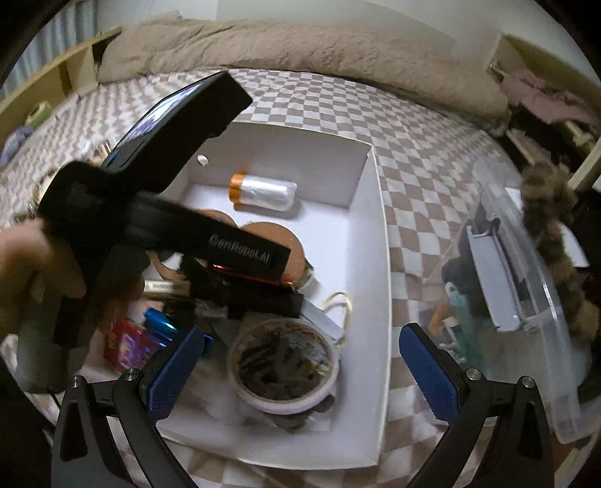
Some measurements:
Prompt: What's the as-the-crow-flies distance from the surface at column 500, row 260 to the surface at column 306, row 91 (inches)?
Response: About 26.1 in

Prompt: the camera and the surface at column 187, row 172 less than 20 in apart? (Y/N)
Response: Y

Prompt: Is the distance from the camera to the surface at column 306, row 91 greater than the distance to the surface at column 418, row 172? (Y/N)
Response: Y

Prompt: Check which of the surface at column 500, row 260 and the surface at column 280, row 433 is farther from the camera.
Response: The surface at column 280, row 433

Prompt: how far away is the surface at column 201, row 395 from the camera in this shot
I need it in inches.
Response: About 6.4 in

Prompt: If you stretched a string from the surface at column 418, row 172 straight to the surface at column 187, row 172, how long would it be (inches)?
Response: About 16.9 in

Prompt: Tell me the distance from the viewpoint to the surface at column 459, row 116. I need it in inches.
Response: About 25.1 in

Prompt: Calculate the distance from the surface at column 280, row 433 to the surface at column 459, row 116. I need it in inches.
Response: About 42.5 in

